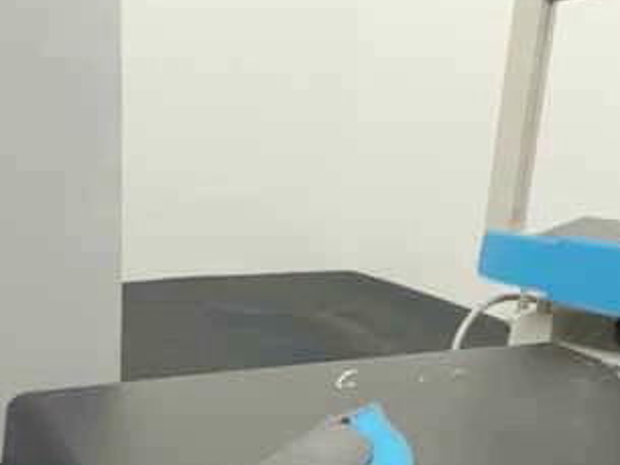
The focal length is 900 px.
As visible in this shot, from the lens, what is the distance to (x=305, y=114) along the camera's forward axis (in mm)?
1476

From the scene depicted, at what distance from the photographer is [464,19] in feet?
4.399

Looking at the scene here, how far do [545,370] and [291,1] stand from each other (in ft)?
3.275

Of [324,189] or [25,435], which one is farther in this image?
[324,189]

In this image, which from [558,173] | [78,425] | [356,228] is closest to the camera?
[78,425]

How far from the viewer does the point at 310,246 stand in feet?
4.999

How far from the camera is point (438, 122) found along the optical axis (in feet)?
4.527

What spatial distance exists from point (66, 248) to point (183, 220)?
89.0 cm

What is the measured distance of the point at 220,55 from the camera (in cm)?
137.5

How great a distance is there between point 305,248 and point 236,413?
107.8cm

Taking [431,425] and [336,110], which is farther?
[336,110]

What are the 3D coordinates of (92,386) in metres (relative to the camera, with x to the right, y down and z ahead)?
(-0.113, 0.080, 0.462)

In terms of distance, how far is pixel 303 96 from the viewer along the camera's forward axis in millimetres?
1468

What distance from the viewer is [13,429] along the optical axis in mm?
442

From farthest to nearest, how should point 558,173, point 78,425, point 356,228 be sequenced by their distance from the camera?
point 356,228 → point 558,173 → point 78,425

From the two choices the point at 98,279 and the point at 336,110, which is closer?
the point at 98,279

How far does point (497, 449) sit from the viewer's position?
0.414m

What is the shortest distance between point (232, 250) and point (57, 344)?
37.18 inches

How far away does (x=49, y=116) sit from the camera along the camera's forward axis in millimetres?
478

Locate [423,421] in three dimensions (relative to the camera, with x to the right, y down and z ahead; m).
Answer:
(0.056, 0.094, 0.446)

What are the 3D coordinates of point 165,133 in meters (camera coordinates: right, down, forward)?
(-0.211, -0.144, 1.339)

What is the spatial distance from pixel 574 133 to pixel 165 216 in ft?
1.902

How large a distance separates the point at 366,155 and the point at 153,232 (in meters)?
0.375
